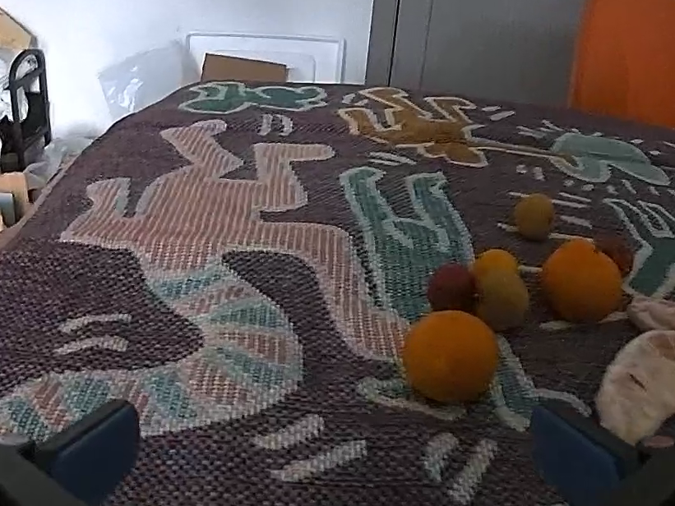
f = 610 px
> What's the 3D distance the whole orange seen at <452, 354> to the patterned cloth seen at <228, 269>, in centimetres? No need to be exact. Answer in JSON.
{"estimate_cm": 13}
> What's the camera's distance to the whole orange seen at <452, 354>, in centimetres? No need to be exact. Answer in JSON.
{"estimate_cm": 23}
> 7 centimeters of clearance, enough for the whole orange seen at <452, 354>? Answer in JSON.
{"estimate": true}
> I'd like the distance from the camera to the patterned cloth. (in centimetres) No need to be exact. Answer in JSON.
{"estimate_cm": 30}
